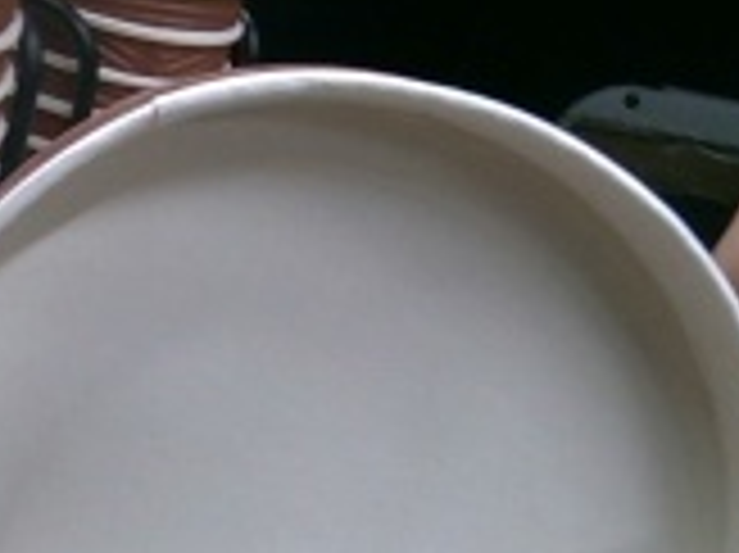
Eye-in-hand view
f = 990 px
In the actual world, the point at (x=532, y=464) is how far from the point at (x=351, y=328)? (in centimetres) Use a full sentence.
Measured in 3D, the distance from the point at (x=532, y=464) to the point at (x=351, y=328) is 2 centimetres.
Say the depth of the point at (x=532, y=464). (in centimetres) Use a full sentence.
In this image, the depth of the point at (x=532, y=464) is roughly 8 centimetres.
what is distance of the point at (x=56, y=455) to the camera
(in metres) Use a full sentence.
Measured from the camera, the point at (x=56, y=455) is 0.07 metres away.
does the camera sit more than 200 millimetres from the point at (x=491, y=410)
no
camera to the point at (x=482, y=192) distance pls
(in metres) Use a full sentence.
The distance from the camera to the point at (x=482, y=192) is 0.08 metres.
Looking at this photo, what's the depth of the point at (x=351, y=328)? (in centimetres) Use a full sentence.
The point at (x=351, y=328) appears at a camera distance of 8 centimetres.
